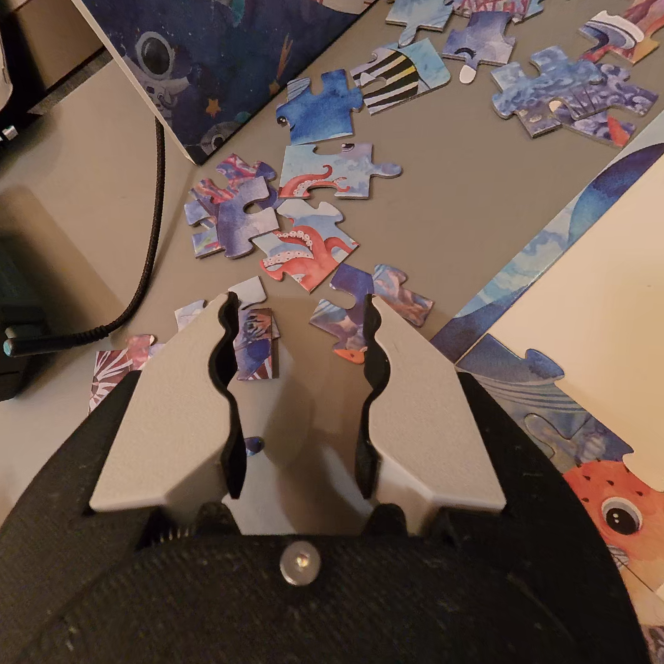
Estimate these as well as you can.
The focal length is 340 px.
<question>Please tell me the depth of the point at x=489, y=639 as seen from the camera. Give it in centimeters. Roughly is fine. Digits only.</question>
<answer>4</answer>
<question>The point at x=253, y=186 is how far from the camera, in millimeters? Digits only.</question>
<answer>177</answer>
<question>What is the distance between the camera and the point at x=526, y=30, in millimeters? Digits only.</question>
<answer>191</answer>
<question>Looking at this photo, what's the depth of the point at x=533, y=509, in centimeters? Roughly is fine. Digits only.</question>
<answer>6</answer>
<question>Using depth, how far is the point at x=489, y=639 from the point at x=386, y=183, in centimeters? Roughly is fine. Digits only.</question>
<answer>17</answer>
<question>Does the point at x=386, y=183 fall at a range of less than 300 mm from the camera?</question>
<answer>Yep.</answer>
